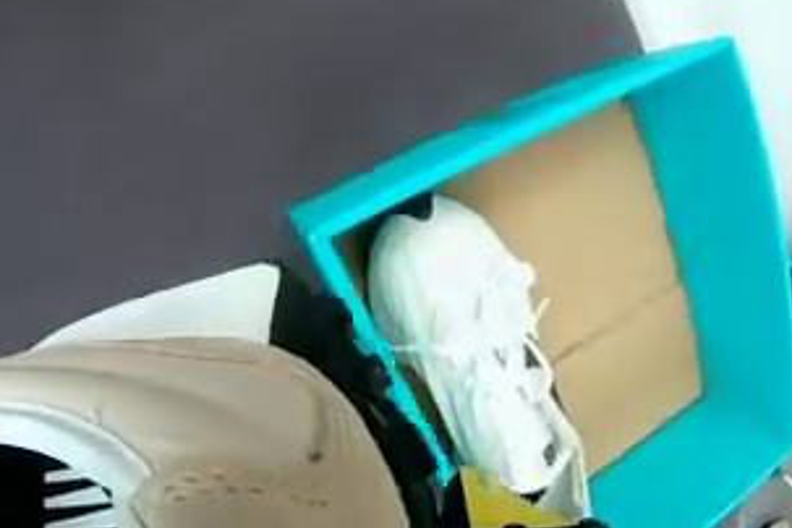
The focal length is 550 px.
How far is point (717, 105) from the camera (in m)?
0.336
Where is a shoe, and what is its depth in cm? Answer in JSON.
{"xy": [453, 307], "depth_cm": 33.9}
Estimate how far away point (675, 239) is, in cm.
46.5
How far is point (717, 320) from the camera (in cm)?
45.8
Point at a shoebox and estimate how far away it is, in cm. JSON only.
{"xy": [626, 179], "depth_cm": 44.3}
